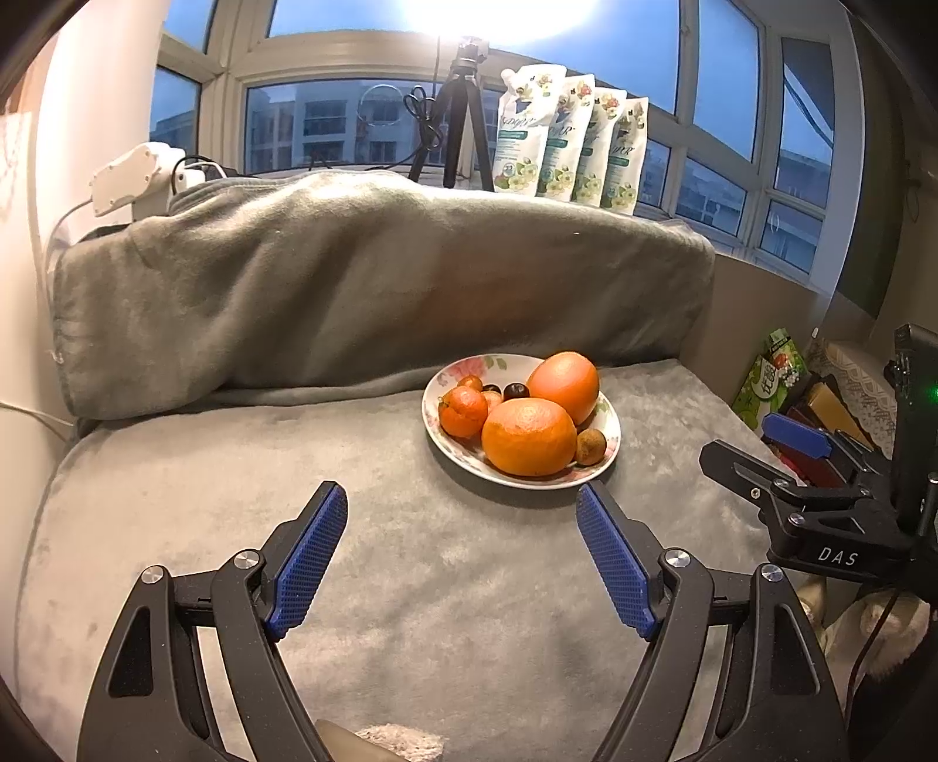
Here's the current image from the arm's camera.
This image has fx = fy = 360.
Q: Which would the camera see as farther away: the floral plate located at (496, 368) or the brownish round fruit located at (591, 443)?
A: I think the floral plate.
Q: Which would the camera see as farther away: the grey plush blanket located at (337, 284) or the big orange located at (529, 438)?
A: I think the grey plush blanket.
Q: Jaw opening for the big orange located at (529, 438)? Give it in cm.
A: Something like 6.9 cm.
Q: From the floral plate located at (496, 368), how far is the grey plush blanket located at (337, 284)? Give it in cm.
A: Roughly 18.1 cm in a straight line.
